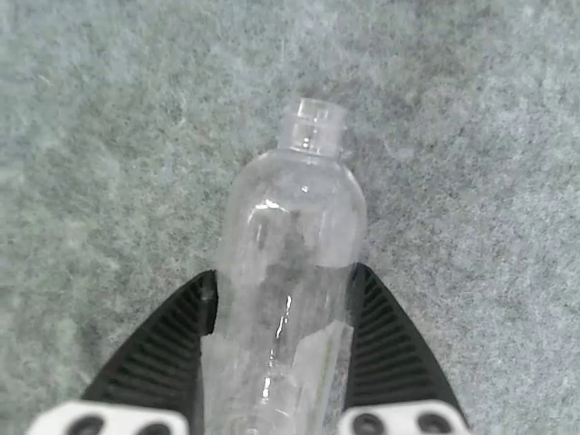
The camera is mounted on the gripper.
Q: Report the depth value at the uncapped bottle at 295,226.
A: It's 132 mm away.
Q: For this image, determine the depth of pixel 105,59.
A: That's 121 mm.
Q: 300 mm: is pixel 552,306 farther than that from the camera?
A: No.
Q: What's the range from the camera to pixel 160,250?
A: About 135 mm from the camera.
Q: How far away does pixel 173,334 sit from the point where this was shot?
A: Pixel 173,334 sits about 97 mm away.
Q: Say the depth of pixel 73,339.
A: Depth: 135 mm.
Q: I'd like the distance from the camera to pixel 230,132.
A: 132 mm from the camera.
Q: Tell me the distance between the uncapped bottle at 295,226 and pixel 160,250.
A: Best guess: 45 mm.
